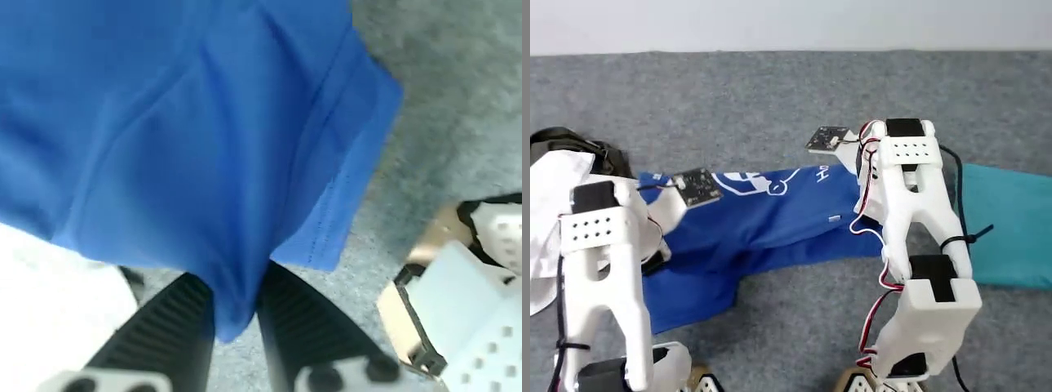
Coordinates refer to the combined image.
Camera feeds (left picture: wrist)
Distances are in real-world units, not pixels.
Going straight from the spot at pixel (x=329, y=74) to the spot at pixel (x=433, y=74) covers 5.7 cm.
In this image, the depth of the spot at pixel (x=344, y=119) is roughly 16.0 cm.
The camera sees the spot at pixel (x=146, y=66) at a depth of 15.2 cm.
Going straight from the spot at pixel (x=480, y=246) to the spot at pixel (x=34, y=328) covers 27.1 cm.
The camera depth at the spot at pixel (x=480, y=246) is 21.1 cm.
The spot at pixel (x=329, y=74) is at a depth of 15.4 cm.
